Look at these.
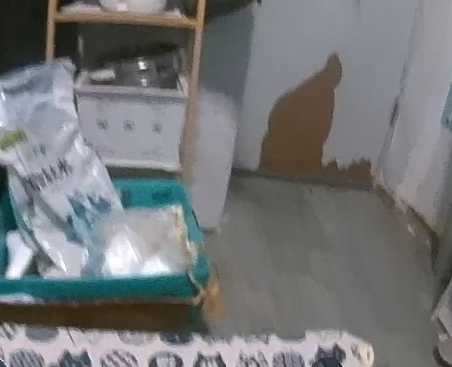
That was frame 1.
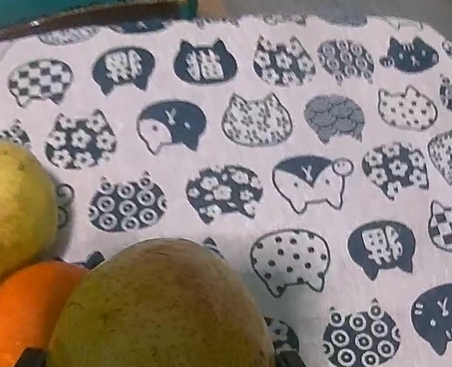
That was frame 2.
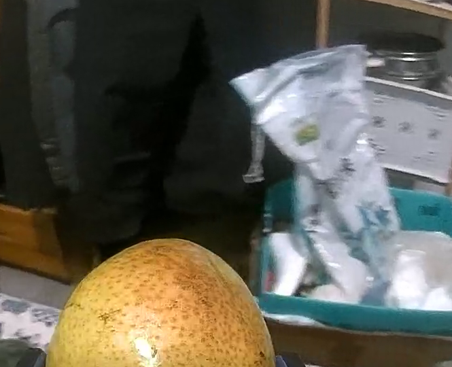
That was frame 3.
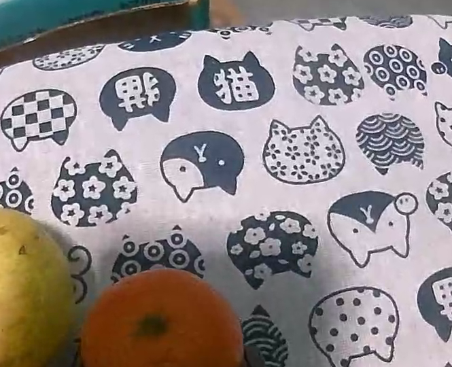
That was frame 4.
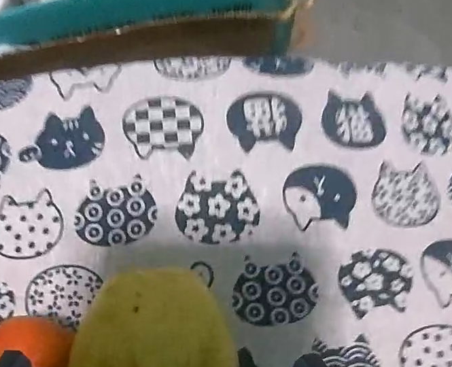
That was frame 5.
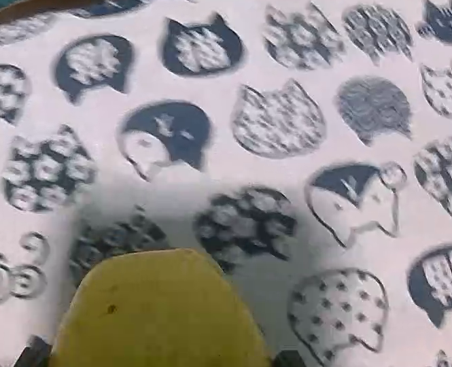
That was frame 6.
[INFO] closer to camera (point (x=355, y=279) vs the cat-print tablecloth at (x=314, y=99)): point (x=355, y=279)
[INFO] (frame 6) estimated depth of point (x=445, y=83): 20 centimetres
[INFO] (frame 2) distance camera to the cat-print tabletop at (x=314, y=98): 26 centimetres
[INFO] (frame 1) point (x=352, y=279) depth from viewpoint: 129 centimetres
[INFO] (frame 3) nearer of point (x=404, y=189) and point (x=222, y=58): point (x=222, y=58)
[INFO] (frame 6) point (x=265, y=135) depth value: 18 centimetres
